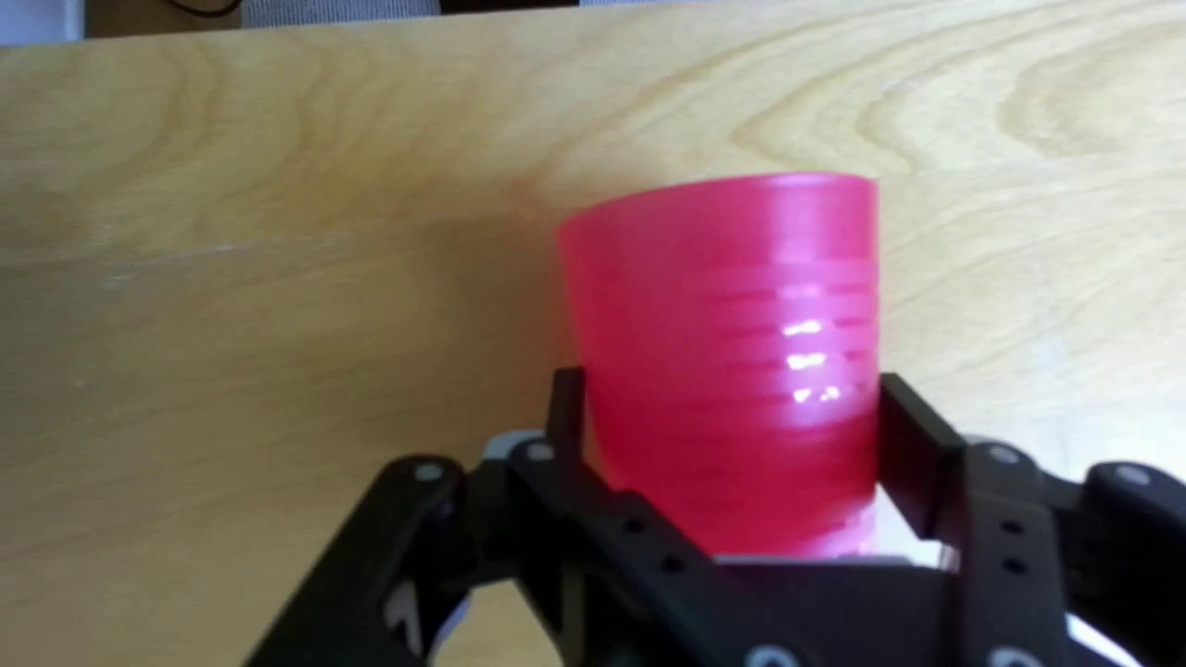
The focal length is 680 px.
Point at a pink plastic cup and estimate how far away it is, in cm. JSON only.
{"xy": [723, 344], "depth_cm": 13.3}
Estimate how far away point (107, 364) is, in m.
0.19
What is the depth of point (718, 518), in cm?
13.7
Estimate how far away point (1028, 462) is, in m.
0.12
